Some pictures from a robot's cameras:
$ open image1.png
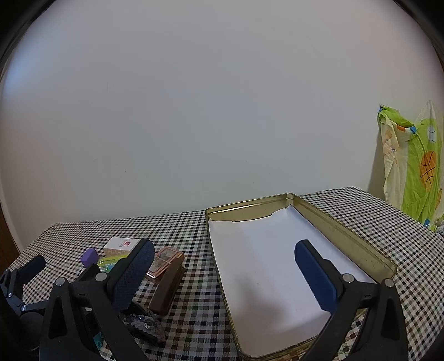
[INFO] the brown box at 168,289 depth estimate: 18.0 cm
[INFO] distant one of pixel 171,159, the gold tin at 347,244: pixel 171,159
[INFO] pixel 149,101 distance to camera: 36.6 cm
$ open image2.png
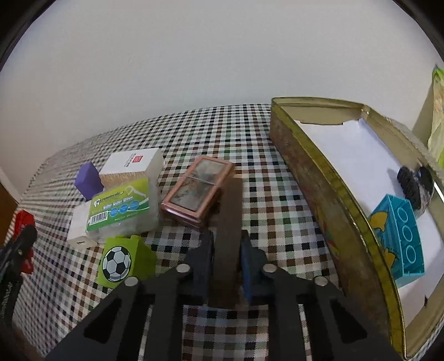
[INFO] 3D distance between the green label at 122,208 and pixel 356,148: 28.8 cm
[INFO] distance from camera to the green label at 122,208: 12.9 cm
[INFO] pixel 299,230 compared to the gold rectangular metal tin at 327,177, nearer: the gold rectangular metal tin at 327,177
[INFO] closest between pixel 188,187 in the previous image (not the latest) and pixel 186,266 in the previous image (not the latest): pixel 186,266 in the previous image (not the latest)
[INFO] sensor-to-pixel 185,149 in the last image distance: 21.5 cm
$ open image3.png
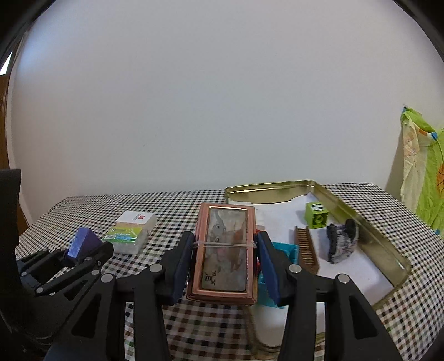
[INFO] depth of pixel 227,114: 38.9 cm
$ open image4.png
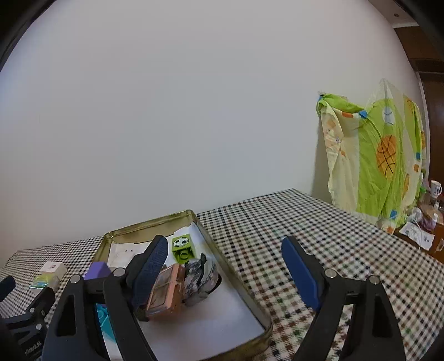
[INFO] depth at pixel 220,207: 46.0 cm
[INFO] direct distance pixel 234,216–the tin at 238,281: 24.2 cm
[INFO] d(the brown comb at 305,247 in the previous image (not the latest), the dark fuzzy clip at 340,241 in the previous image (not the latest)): 5.1 cm
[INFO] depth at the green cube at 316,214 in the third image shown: 25.3 cm
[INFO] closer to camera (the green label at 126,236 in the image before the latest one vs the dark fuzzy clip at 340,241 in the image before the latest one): the dark fuzzy clip
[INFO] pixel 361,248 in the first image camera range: 16.7 cm
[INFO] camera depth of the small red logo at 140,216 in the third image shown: 29.0 cm
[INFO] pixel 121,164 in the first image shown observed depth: 41.5 cm
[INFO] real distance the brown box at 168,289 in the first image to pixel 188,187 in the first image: 29.3 cm
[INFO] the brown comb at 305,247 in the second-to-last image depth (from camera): 20.3 cm
